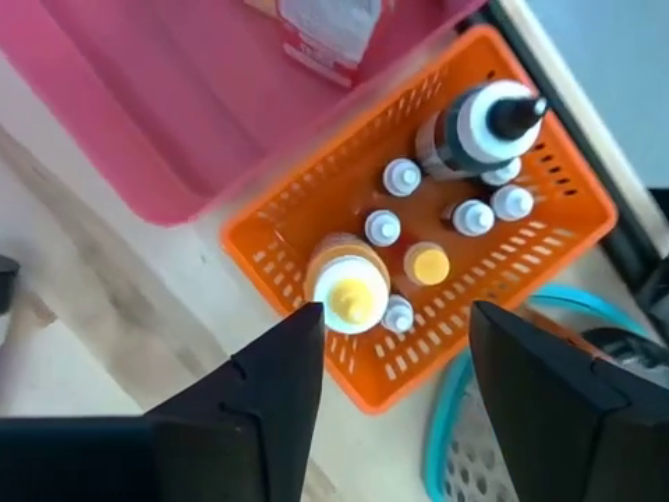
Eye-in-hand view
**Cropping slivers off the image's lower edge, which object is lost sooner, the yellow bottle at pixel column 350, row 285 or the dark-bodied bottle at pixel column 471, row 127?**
the yellow bottle

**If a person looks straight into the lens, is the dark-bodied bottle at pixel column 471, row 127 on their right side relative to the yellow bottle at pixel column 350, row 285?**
no

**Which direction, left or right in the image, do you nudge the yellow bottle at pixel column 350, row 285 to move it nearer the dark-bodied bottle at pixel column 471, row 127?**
right

